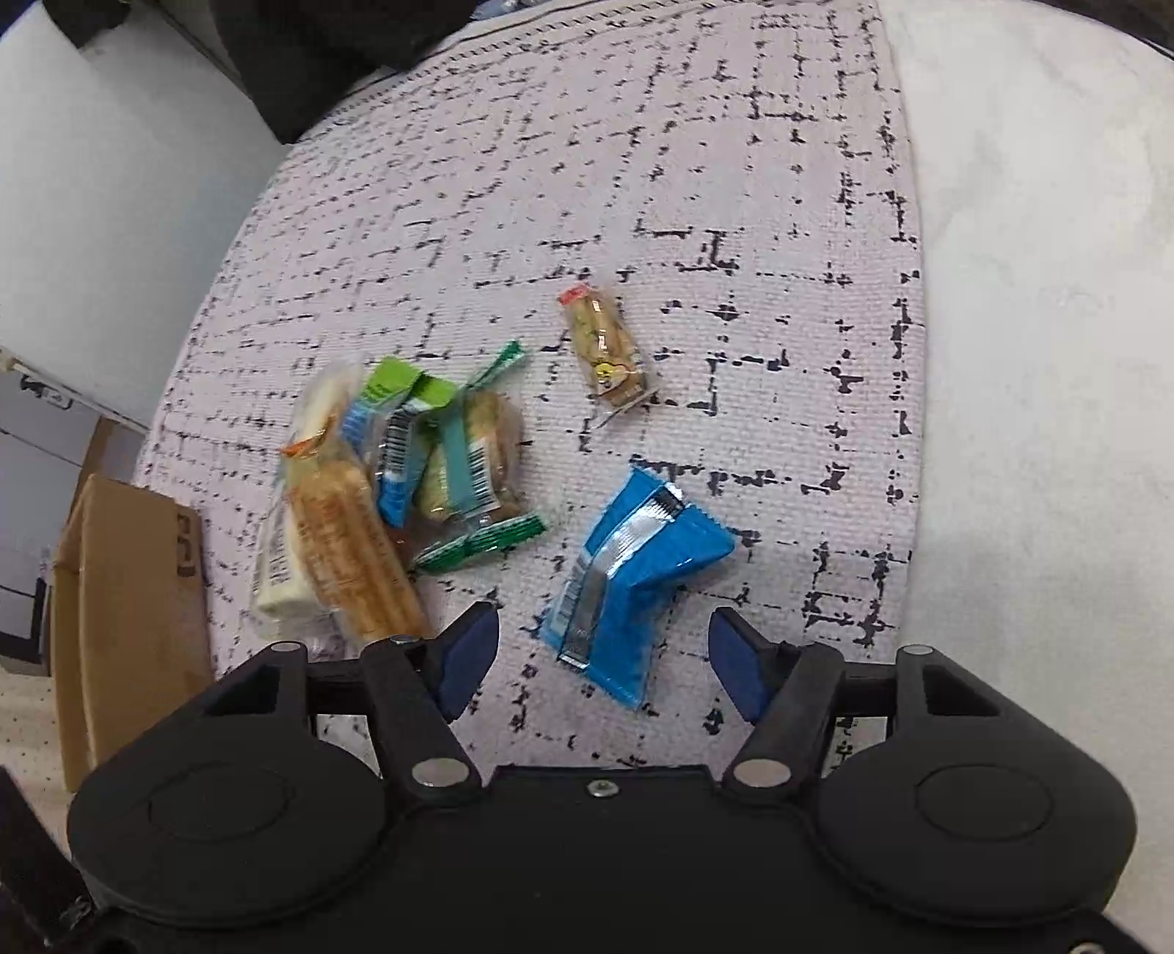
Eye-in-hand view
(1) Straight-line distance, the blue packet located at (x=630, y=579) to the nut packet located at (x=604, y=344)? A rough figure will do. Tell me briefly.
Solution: I'd say 80 millimeters.
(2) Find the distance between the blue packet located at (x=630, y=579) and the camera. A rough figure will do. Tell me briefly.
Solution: It's about 150 millimeters away.
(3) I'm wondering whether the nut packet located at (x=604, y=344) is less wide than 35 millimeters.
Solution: Yes
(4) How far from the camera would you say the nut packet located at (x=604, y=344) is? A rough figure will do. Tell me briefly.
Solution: I'd estimate 181 millimeters.
